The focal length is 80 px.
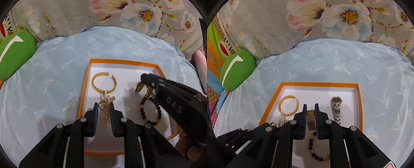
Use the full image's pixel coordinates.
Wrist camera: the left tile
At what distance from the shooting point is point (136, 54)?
0.856 ft

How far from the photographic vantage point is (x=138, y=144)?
41 millimetres

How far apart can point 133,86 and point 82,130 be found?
157mm

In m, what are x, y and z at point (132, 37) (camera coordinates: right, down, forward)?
(0.121, -0.197, 0.282)

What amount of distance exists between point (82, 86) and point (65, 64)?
0.345ft

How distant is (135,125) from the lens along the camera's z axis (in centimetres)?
7.0

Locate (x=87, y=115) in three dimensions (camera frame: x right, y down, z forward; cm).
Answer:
(-1.9, 3.7, 8.7)

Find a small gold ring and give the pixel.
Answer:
(102, 104)

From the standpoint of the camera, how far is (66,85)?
17.8 cm

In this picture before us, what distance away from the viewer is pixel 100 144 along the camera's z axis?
107 millimetres

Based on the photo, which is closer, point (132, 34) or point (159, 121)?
point (159, 121)

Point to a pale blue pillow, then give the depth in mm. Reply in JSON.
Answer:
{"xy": [54, 62], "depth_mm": 224}

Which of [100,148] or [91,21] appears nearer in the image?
[100,148]

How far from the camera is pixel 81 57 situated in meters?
0.241

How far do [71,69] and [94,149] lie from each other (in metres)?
0.203

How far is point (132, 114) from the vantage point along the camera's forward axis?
14.2 centimetres

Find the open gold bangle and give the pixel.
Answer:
[104, 82]

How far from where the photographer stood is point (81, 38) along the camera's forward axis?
0.295 m

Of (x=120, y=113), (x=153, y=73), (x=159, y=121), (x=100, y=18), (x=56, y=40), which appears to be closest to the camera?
(x=120, y=113)

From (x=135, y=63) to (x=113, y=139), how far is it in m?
0.193
